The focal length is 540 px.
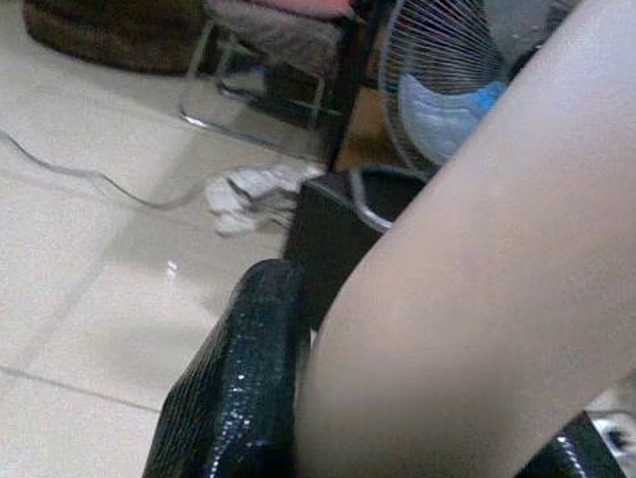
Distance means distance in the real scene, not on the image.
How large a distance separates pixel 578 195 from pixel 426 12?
0.766 metres

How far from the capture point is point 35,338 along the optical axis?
2.848 feet

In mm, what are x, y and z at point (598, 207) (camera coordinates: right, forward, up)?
(28, 55, 3)

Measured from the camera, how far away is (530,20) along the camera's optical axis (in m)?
0.728

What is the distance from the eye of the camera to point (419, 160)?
84.5cm

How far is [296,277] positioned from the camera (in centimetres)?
9.5

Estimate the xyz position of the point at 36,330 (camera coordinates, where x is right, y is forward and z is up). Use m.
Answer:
(-0.463, 0.879, -0.150)

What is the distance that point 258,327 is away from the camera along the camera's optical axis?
69mm

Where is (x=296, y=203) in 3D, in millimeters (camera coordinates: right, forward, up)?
(-38, 956, 63)

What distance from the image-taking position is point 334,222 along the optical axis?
0.910 metres

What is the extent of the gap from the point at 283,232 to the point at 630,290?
1222 millimetres

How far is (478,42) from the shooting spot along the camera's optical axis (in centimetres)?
74.9

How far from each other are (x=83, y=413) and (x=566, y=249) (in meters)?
0.865

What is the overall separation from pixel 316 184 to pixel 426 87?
0.802ft

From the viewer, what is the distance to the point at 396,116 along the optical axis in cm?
82.1

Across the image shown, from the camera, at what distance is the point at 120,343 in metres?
0.898

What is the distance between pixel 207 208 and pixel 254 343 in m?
1.238
